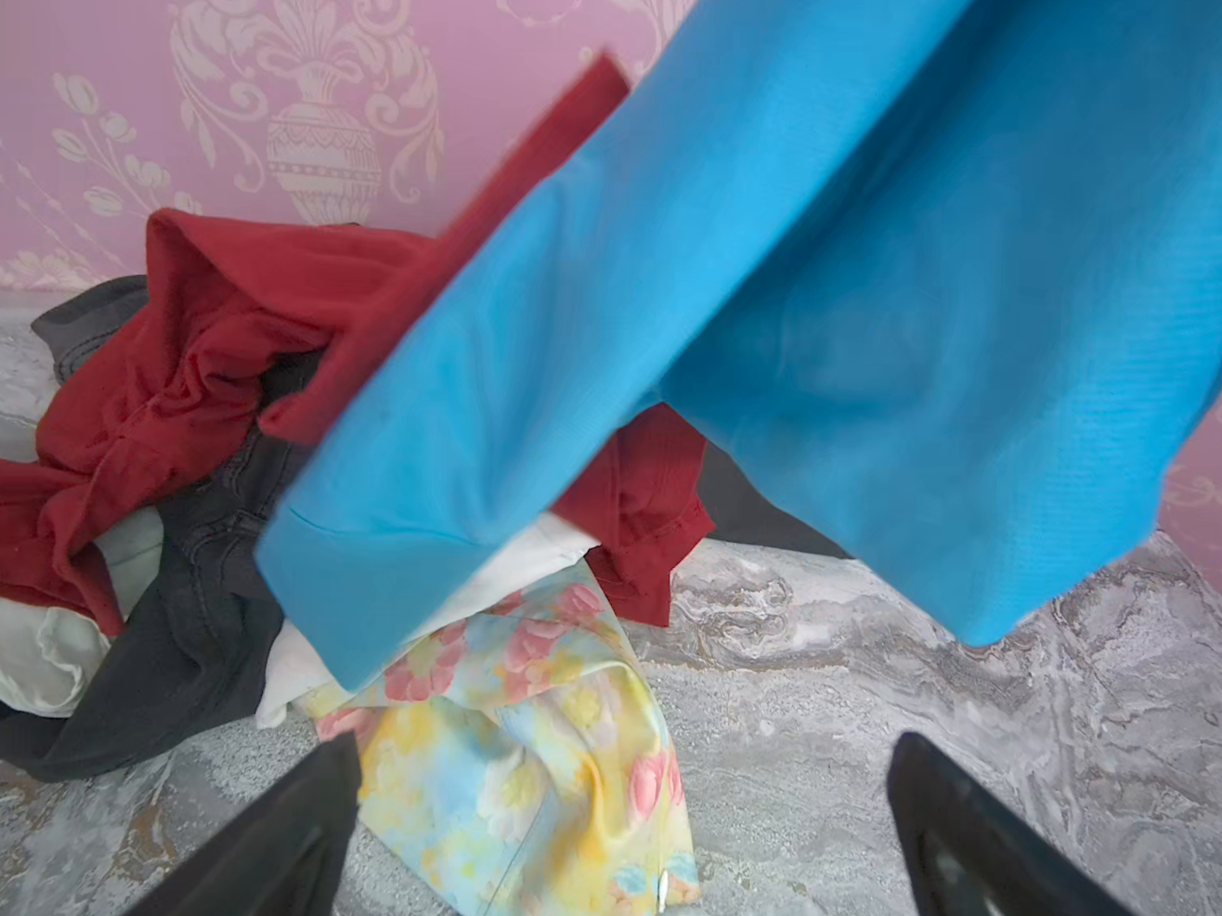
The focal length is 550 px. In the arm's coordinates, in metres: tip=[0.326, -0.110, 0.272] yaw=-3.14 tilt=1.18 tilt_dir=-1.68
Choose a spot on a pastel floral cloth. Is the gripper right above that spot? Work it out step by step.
Pastel floral cloth: at (524, 787)
Spot straight below the gripper: (495, 885)
Offset right in the picture ≈ 0.010 m
Offset up in the picture ≈ 0.040 m
Picture right, in the arm's axes = (cos(yaw), sin(yaw)) = (cos(-3.14), sin(-3.14)) = (-1.000, -0.002)
Picture up, in the arm's axes = (-sin(yaw), cos(yaw)) = (0.002, -1.000)
Move = offset right × picture right + offset up × picture up = 0.010 × (-1.000, -0.002) + 0.040 × (0.002, -1.000) = (-0.010, -0.040) m
New position = tip + move = (0.326, -0.110) + (-0.010, -0.040) = (0.316, -0.150) m
Distance to move = √((-0.010)² + (-0.040)²) = 0.041 m
Lined up (within 0.02 m)? 0.041 ≥ 0.02, so no
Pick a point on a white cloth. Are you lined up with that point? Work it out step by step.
White cloth: at (21, 651)
Spot straight below the gripper: (495, 885)
Offset right in the picture ≈ -0.233 m
Offset up in the picture ≈ 0.079 m
Picture right, in the arm's axes = (cos(yaw), sin(yaw)) = (cos(-3.14), sin(-3.14)) = (-1.000, -0.002)
Picture up, in the arm's axes = (-sin(yaw), cos(yaw)) = (0.002, -1.000)
Move = offset right × picture right + offset up × picture up = -0.233 × (-1.000, -0.002) + 0.079 × (0.002, -1.000) = (0.233, -0.079) m
New position = tip + move = (0.326, -0.110) + (0.233, -0.079) = (0.559, -0.189) m
Distance to move = √(0.233² + (-0.079)²) = 0.246 m
Lined up (within 0.02 m)? 0.246 ≥ 0.02, so no
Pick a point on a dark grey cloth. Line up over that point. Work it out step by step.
Dark grey cloth: at (183, 672)
Spot straight below the gripper: (495, 885)
Offset right in the picture ≈ -0.168 m
Offset up in the picture ≈ 0.078 m
Picture right, in the arm's axes = (cos(yaw), sin(yaw)) = (cos(-3.14), sin(-3.14)) = (-1.000, -0.002)
Picture up, in the arm's axes = (-sin(yaw), cos(yaw)) = (0.002, -1.000)
Move = offset right × picture right + offset up × picture up = -0.168 × (-1.000, -0.002) + 0.078 × (0.002, -1.000) = (0.168, -0.078) m
New position = tip + move = (0.326, -0.110) + (0.168, -0.078) = (0.494, -0.188) m
Distance to move = √(0.168² + (-0.078)²) = 0.185 m
Lined up before moving (within 0.02 m)? 0.185 ≥ 0.02, so no
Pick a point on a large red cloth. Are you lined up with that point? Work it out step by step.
Large red cloth: at (259, 293)
Spot straight below the gripper: (495, 885)
Offset right in the picture ≈ -0.156 m
Offset up in the picture ≈ 0.208 m
Picture right, in the arm's axes = (cos(yaw), sin(yaw)) = (cos(-3.14), sin(-3.14)) = (-1.000, -0.002)
Picture up, in the arm's axes = (-sin(yaw), cos(yaw)) = (0.002, -1.000)
Move = offset right × picture right + offset up × picture up = -0.156 × (-1.000, -0.002) + 0.208 × (0.002, -1.000) = (0.156, -0.208) m
New position = tip + move = (0.326, -0.110) + (0.156, -0.208) = (0.482, -0.318) m
Distance to move = √(0.156² + (-0.208)²) = 0.260 m
Lined up (within 0.02 m)? 0.260 ≥ 0.02, so no
